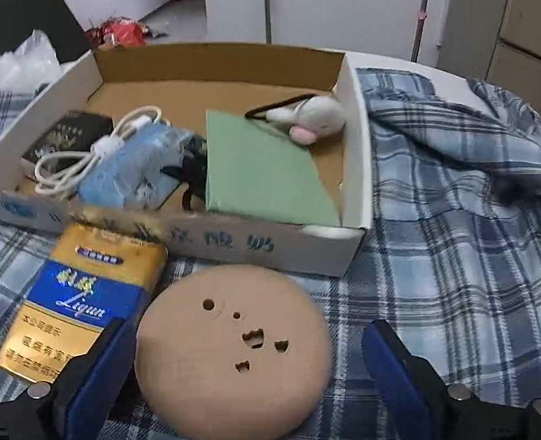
Input: So how far away from us is the blue plaid cloth near (x=491, y=283) in this picture in inches?
Output: ~6 inches.
Input: The small white plush toy near (x=314, y=116) or the shallow cardboard box near (x=333, y=250), farther from camera?
Output: The small white plush toy.
Input: What is the direct line distance between the shallow cardboard box near (x=333, y=250) and the blue soft pack near (x=134, y=168) in inches?
Output: ~4 inches.
Input: At what distance from the camera does the blue soft pack near (x=134, y=168) appear in inches?
Output: ~7 inches.
Input: How far do you reckon the blue plaid cloth near (x=491, y=283) is from point (x=37, y=370) in inches?
Output: ~9 inches.
Input: How far off is point (x=295, y=231) from whoever took this picture in inches?
Output: ~5 inches.
Input: Range to point (x=235, y=131) in inches?
Output: ~8 inches.
